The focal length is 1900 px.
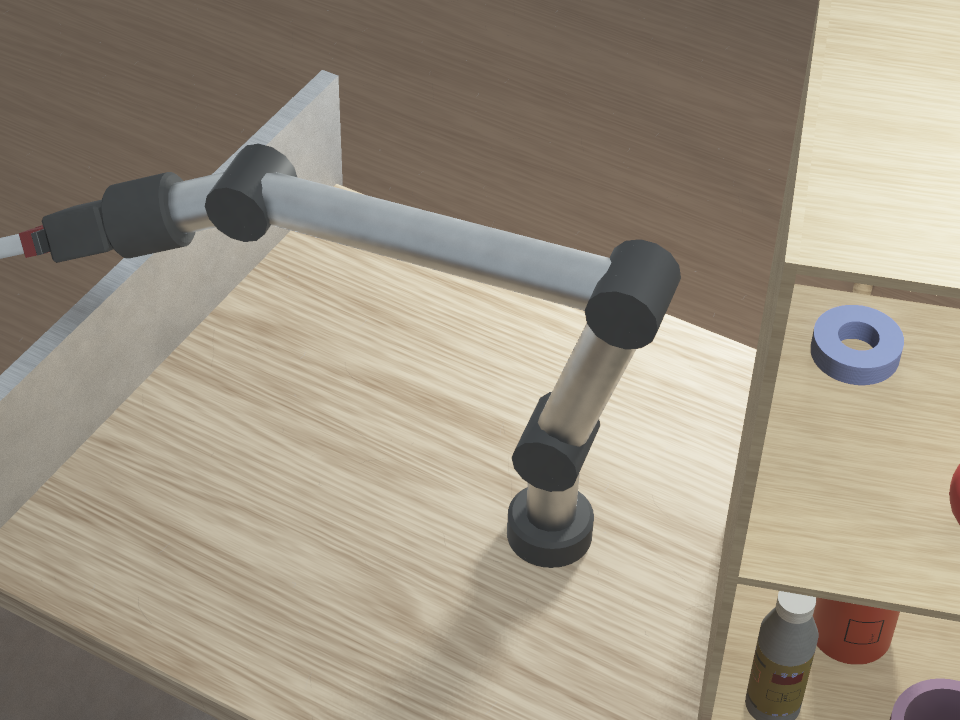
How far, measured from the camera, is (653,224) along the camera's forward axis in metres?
3.00

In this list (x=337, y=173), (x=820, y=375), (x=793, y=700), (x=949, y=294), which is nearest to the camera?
(x=949, y=294)

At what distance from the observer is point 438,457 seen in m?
1.79

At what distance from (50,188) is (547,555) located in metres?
1.60

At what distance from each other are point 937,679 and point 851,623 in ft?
0.27

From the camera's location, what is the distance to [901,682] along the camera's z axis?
63.51 inches

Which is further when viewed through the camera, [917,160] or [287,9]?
[287,9]

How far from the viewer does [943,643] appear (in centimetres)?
164.3

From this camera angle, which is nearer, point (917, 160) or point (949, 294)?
point (949, 294)

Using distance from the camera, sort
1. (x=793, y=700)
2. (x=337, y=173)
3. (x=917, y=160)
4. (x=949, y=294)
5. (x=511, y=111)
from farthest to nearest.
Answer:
(x=511, y=111) → (x=337, y=173) → (x=793, y=700) → (x=917, y=160) → (x=949, y=294)

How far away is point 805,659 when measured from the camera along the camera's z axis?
151.7 centimetres

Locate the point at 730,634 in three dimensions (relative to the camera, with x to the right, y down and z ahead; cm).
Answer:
(21.7, 23.8, 164.5)

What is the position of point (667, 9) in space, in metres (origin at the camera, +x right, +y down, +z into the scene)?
(0.337, -0.630, 3.408)

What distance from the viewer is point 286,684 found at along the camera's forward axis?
1608 mm

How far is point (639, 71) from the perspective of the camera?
129.00 inches

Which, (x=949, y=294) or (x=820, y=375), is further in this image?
(x=820, y=375)

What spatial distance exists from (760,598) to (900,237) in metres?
0.62

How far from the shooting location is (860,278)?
1.10 meters

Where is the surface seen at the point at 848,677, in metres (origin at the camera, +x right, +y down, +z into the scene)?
(0.314, 0.271, 1.616)

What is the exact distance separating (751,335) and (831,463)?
144.4 cm

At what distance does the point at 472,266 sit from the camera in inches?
60.23

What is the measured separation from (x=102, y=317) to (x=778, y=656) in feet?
2.25

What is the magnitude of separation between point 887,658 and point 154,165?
1782 millimetres
